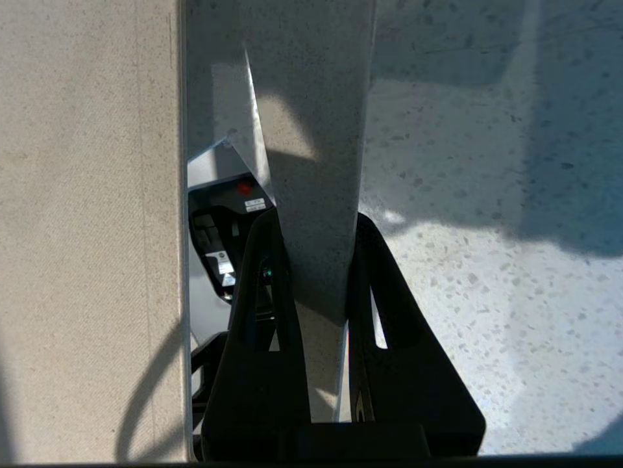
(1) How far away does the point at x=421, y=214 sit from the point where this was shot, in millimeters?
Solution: 184 mm.
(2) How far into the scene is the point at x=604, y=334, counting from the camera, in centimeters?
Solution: 19.9 cm.
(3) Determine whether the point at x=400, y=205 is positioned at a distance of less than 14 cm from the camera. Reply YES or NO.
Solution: NO.
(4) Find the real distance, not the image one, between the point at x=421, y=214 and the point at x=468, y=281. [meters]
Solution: 0.041 m.
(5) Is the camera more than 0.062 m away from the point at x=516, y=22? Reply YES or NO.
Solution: YES.
